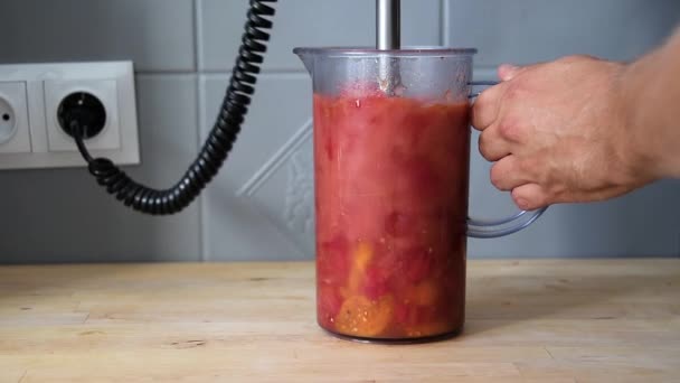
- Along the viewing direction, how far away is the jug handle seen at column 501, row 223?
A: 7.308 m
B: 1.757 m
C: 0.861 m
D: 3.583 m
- C
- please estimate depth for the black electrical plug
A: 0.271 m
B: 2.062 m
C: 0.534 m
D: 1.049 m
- D
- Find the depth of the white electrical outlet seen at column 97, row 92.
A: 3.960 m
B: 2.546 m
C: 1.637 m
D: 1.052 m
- D
